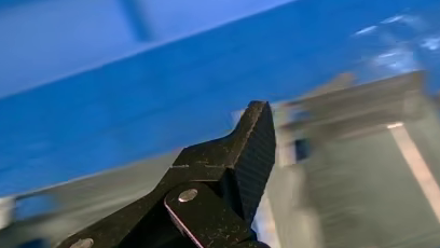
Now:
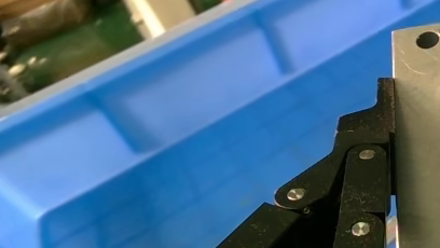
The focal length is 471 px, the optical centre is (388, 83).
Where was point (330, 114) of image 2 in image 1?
[180, 96]
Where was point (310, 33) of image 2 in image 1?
[176, 1]
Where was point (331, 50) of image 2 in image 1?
[203, 23]
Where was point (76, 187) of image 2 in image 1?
out of view
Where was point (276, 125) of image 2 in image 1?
[114, 100]
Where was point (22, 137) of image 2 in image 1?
out of view
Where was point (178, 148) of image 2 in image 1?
out of view
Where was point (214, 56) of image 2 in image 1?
[44, 9]
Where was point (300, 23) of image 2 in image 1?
out of view
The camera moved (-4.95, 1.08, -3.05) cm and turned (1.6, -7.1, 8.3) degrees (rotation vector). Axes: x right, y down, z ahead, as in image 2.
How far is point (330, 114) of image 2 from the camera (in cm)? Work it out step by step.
In image 1: (180, 96)
Lens distortion: small
Without the rotation = (180, 96) rotated by (-1.6, 7.1, -8.3) degrees = (251, 133)
Disparity in x = 251 - 330 = -79 px
Pixels from centre = 251 - 388 = -137 px
Depth = (focal length * move right - pixels from centre * move ahead) / disparity = (471 * (-4.95) - (-137) * (-3.05)) / (-79) = (-2331.45 - 417.85) / (-79) = -2749.3 / (-79) = 34.8 cm
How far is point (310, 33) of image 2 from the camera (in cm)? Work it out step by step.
In image 1: (176, 1)
Lens distortion: small
Without the rotation = (176, 1) rotated by (-1.6, 7.1, -8.3) degrees = (235, 44)
Disparity in x = 235 - 310 = -75 px
Pixels from centre = 235 - 388 = -153 px
Depth = (focal length * move right - pixels from centre * move ahead) / disparity = (471 * (-4.95) - (-153) * (-3.05)) / (-75) = (-2331.45 - 466.65) / (-75) = -2798.1 / (-75) = 37.3 cm
